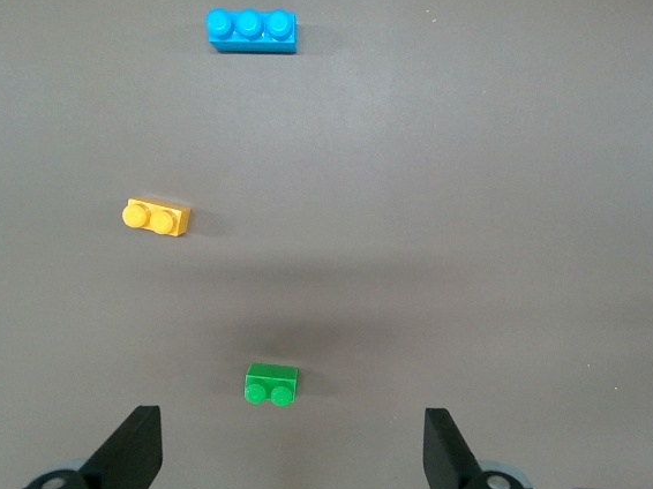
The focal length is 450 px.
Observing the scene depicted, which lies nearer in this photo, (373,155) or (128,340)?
(373,155)

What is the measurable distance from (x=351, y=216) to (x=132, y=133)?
28.3cm

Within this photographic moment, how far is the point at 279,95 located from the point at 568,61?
34.2cm

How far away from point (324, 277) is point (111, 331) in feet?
0.948

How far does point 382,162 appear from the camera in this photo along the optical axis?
1.787ft

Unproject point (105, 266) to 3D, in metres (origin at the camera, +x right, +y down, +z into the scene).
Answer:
(-0.281, 0.029, 0.564)

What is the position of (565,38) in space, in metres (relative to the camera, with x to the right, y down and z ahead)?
(0.279, -0.240, 0.522)

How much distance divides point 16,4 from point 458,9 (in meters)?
0.504

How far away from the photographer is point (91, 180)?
21.40 inches

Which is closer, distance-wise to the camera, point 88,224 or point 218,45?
point 218,45

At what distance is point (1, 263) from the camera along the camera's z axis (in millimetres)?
560

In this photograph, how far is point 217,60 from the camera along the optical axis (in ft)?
1.708

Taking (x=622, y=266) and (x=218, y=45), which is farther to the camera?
(x=622, y=266)

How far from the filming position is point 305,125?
0.536m

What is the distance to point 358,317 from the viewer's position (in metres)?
0.580

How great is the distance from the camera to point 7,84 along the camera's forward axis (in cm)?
52.1

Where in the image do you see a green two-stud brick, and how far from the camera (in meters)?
(270, 384), 0.550 meters

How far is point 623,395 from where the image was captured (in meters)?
0.607
